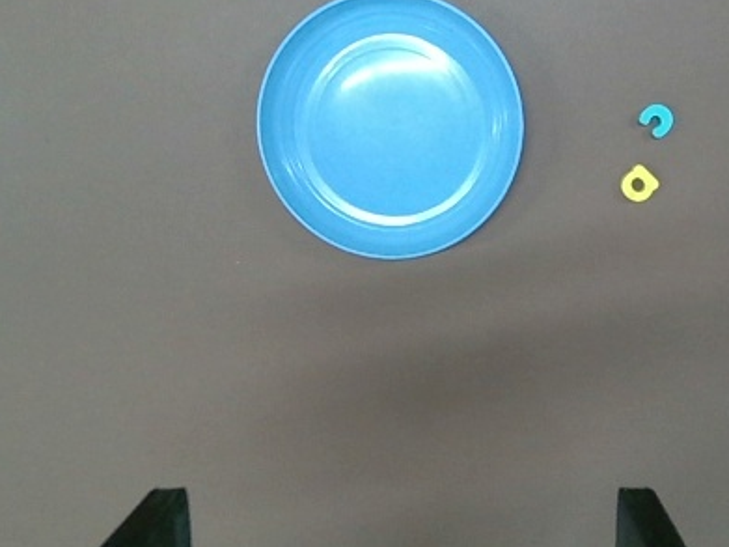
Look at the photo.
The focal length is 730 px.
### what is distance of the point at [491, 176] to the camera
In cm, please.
Depth: 54cm.

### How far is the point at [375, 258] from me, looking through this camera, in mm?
I'd estimate 559mm.

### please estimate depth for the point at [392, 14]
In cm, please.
52cm, roughly.

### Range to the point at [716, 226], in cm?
I'd say 54cm.

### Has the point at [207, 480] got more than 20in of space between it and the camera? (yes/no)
yes

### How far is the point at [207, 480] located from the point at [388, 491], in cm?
Roughly 15cm.

